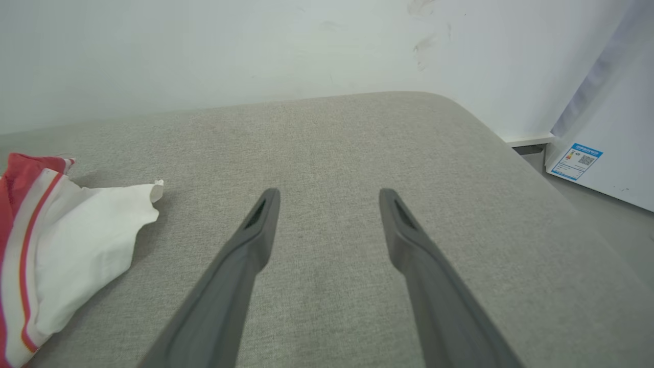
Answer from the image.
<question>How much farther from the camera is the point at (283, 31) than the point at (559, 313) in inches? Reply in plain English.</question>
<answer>How much farther the point at (283, 31) is than the point at (559, 313) from the camera: 12.1 in.</answer>
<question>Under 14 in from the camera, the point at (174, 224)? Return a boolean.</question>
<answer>true</answer>
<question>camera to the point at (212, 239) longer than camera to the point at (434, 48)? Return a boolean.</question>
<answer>false</answer>
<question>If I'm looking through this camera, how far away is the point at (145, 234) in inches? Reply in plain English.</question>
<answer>The distance from the camera to the point at (145, 234) is 8.0 in.</answer>
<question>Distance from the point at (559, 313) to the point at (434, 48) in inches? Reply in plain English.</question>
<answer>Taking depth into account, the point at (434, 48) and the point at (559, 313) are 21.5 in apart.</answer>
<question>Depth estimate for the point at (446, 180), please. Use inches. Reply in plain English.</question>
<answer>The point at (446, 180) lies at roughly 10.0 in from the camera.</answer>
